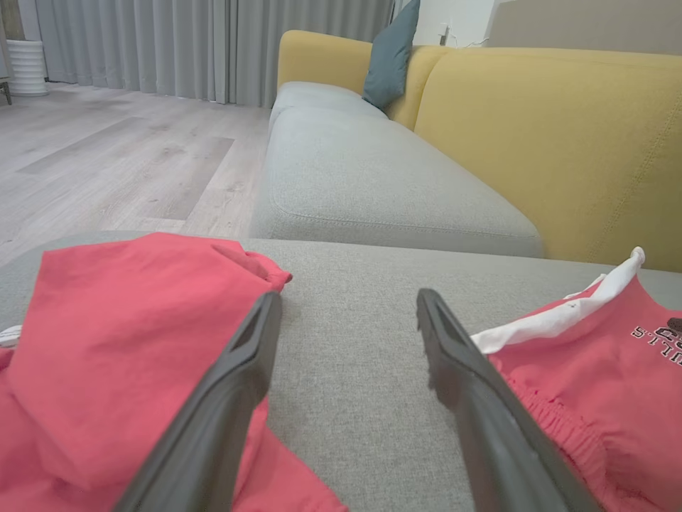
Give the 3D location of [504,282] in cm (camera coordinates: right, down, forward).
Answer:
(18.2, 3.0, 38.0)

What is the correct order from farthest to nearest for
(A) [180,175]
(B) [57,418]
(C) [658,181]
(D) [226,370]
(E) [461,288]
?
(A) [180,175] > (C) [658,181] > (E) [461,288] > (B) [57,418] > (D) [226,370]

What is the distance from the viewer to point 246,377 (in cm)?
7.3

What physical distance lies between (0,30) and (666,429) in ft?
10.790

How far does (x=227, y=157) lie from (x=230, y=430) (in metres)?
1.976

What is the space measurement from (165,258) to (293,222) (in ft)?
1.236

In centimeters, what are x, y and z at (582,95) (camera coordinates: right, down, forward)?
(47.7, -31.8, 67.6)

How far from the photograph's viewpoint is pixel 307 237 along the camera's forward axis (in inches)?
22.73

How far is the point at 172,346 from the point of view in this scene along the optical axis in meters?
0.169

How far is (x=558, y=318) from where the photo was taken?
241 millimetres

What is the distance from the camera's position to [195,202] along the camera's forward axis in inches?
52.55

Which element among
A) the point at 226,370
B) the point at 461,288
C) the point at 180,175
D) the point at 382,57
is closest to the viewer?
the point at 226,370

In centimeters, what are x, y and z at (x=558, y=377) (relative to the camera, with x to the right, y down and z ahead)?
(13.6, 7.6, 20.9)

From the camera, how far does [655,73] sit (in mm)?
558

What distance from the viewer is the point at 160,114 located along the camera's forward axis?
2537 mm

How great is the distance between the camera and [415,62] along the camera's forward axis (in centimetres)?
162.1

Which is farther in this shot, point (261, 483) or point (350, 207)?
point (350, 207)

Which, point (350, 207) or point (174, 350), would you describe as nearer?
point (174, 350)

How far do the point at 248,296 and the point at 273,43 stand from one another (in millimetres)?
3628

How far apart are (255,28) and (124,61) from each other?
1.192 meters

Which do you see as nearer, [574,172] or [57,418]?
[57,418]

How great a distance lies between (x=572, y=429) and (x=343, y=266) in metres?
0.248

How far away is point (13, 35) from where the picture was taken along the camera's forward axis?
240.1 centimetres
